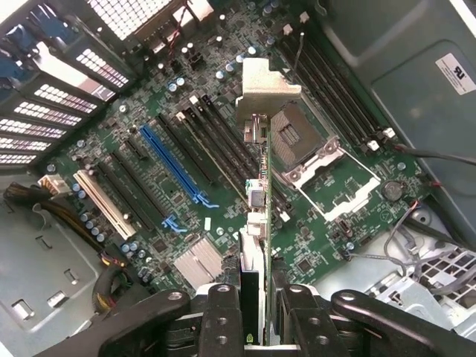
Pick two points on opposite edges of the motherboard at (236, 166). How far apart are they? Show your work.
True size ≈ 30.7 cm
Endpoints: (124, 254), (353, 76)
Apparent size = √((353 − 124)² + (254 − 76)²) = 290 px
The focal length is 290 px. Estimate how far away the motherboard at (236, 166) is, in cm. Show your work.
Depth = focal length × true size ÷ apparent size = 290 × 30.7 ÷ 290 = 30.7 cm
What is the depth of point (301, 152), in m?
0.31
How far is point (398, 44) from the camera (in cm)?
22.8
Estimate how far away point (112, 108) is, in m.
0.31
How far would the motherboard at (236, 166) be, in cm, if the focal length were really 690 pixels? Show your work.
Depth = focal length × true size ÷ apparent size = 690 × 30.7 ÷ 290 = 73.0 cm
